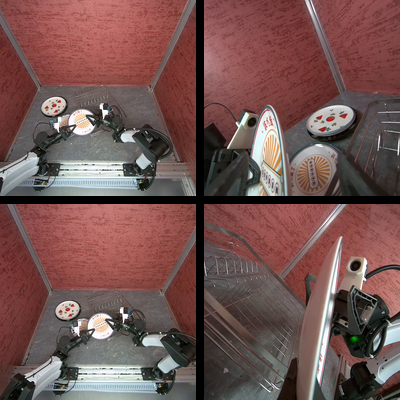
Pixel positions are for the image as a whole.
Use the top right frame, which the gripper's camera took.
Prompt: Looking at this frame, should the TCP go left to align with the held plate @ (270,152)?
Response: Yep.

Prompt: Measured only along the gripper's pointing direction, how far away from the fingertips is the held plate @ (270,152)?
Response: About 38 millimeters.

